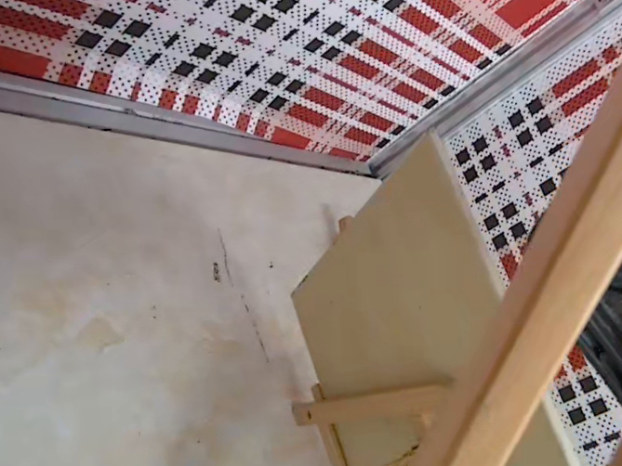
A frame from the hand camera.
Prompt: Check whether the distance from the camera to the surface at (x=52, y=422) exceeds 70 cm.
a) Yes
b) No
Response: b)

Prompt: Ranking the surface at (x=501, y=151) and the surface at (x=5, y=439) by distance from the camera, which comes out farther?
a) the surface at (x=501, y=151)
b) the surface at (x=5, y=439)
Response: a)

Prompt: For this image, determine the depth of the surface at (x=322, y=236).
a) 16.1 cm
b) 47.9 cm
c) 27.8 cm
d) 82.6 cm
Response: d)

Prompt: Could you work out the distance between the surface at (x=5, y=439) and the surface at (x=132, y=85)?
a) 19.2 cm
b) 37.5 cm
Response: b)

